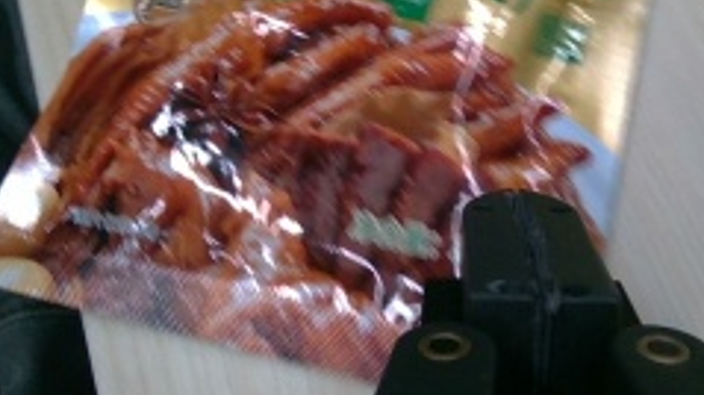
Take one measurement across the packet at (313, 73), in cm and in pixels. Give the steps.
Real span ≈ 15.8 cm
Endpoints: (80, 33), (623, 128)
Span in pixels = √((623 − 80)² + (128 − 33)²) = 551 px
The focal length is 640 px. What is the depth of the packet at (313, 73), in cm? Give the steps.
Distance from the camera = focal length × real span ÷ span in pixels = 640 × 15.8 ÷ 551 = 18.4 cm
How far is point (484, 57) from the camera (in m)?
0.175
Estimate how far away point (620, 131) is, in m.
0.173
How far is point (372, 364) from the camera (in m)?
0.157
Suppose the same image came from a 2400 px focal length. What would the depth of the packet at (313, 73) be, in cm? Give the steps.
Distance from the camera = focal length × real span ÷ span in pixels = 2400 × 15.8 ÷ 551 = 68.8 cm
